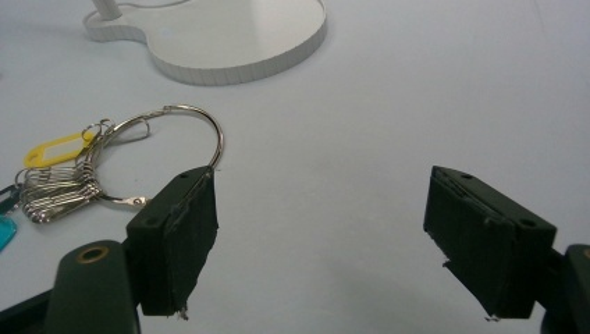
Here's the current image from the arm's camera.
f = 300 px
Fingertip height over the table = 5 cm
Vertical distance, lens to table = 14 cm
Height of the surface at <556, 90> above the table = 0 cm
